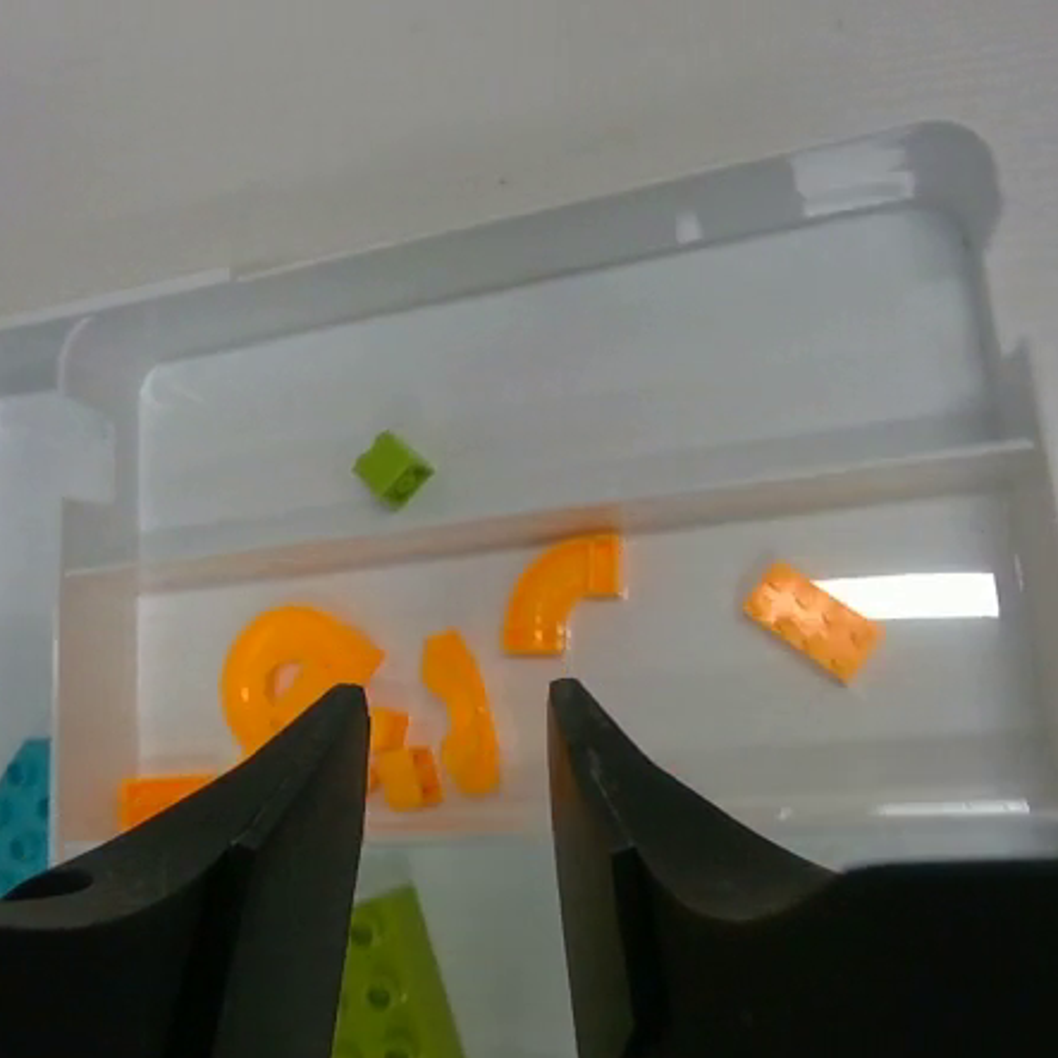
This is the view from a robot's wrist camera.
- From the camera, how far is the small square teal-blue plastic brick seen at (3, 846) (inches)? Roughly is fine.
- 11 inches
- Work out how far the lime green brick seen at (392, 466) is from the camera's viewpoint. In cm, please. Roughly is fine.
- 27 centimetres
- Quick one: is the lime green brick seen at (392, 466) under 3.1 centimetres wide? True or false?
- true
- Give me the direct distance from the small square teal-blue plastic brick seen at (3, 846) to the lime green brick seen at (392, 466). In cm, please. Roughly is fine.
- 17 centimetres
